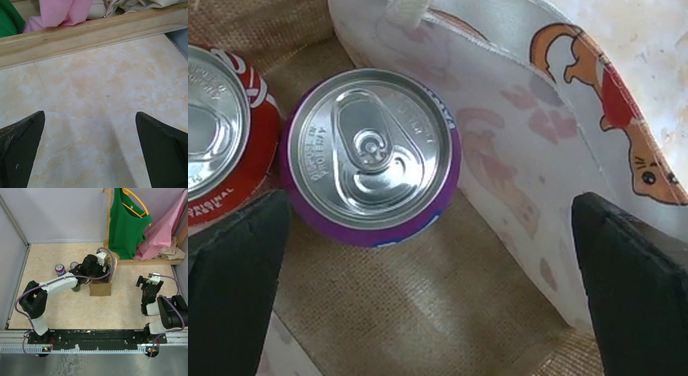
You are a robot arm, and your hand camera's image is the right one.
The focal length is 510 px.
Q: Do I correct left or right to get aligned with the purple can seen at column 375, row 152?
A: left
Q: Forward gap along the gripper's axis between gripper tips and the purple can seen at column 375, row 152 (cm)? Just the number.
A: 2.4
